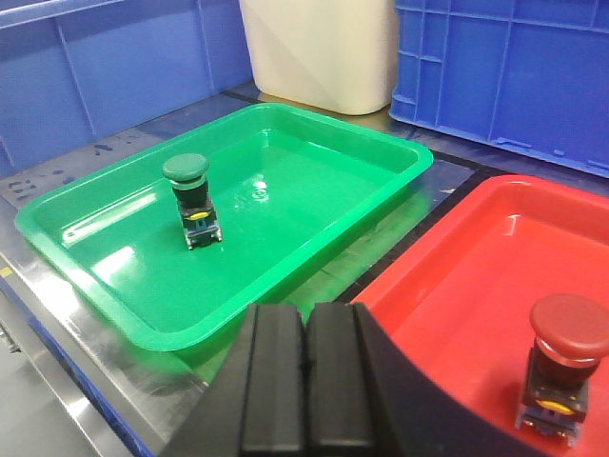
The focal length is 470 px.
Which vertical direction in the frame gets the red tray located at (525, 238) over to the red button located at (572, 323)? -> Down.
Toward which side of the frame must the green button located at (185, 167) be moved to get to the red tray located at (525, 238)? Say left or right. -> Right.
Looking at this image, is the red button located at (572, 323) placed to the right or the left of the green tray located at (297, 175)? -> Right.
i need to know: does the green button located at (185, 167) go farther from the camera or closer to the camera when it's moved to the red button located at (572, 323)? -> Closer.
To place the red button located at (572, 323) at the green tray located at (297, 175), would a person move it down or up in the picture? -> Up.
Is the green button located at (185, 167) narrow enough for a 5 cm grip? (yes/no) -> Yes.
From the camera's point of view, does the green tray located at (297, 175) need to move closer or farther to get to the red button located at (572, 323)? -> Closer.
